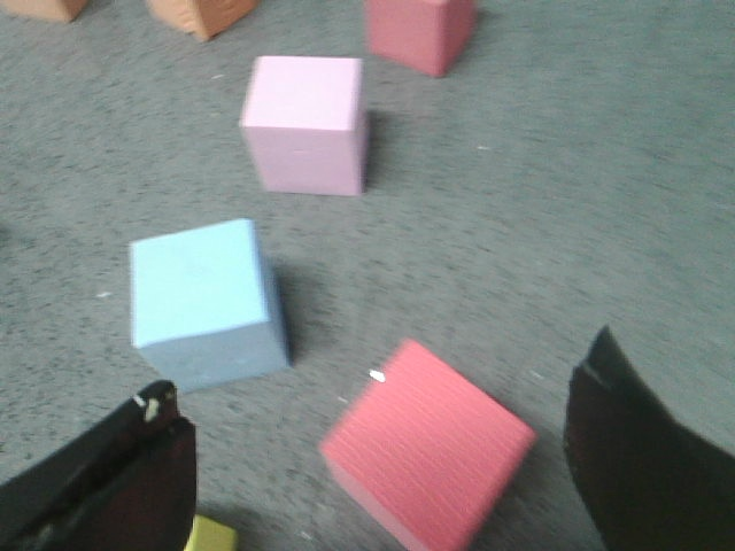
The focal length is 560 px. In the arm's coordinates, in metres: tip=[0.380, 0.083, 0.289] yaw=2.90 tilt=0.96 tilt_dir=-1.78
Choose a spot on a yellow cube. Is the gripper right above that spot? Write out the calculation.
Yellow cube: pixel (215, 533)
Going straight down, the gripper lands at: (396, 520)
Gap right in the image ~ -0.074 m
Gap up in the image ~ 0.001 m
Image right, in the arm's axes = (cos(yaw), sin(yaw)) = (cos(2.90), sin(2.90)) = (-0.971, 0.239)
Image up, in the arm's axes = (-sin(yaw), cos(yaw)) = (-0.239, -0.971)
Move = gap right * image right + gap up * image up = -0.074 * (-0.971, 0.239) + 0.001 * (-0.239, -0.971) = (0.072, -0.019) m
New position = tip + move = (0.380, 0.083) + (0.072, -0.019) = (0.452, 0.064) m
Length of the move = sqrt(0.072**2 + (-0.019)**2) = 0.074 m
Lined up (within 0.02 m)? 0.074 >= 0.02, so no
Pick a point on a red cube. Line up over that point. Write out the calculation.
Red cube: pixel (422, 35)
Going straight down, the gripper lands at: (396, 520)
Gap right in the image ~ 0.032 m
Gap up in the image ~ 0.316 m
Image right, in the arm's axes = (cos(yaw), sin(yaw)) = (cos(2.90), sin(2.90)) = (-0.971, 0.239)
Image up, in the arm's axes = (-sin(yaw), cos(yaw)) = (-0.239, -0.971)
Move = gap right * image right + gap up * image up = 0.032 * (-0.971, 0.239) + 0.316 * (-0.239, -0.971) = (-0.107, -0.299) m
New position = tip + move = (0.380, 0.083) + (-0.107, -0.299) = (0.273, -0.216) m
Length of the move = sqrt((-0.107)**2 + (-0.299)**2) = 0.318 m
Lined up to begin with (within 0.02 m)? 0.318 >= 0.02, so no
